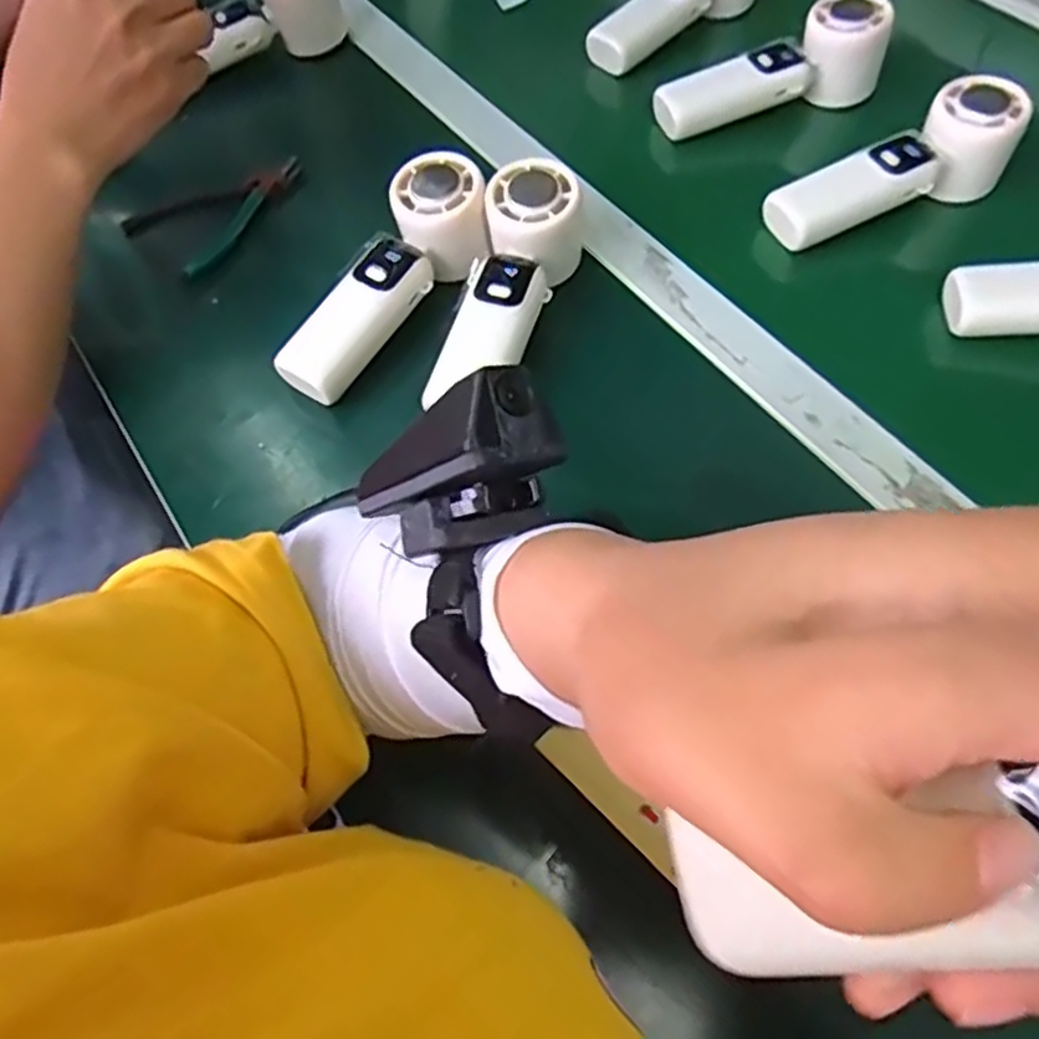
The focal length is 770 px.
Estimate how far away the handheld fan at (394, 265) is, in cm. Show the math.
Opposite edges: (473, 161), (313, 400)
True span ≈ 17.2 cm
Apparent span = √((473 - 313)² + (400 - 161)²) = 288 px
Distance = focal length × true span / apparent span = 770 × 17.2 / 288 = 46.0 cm
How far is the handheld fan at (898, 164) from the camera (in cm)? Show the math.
Opposite edges: (785, 247), (1030, 96)
True span ≈ 18.1 cm
Apparent span = √((1030 - 785)² + (247 - 96)²) = 288 px
Distance = focal length × true span / apparent span = 770 × 18.1 / 288 = 48.4 cm
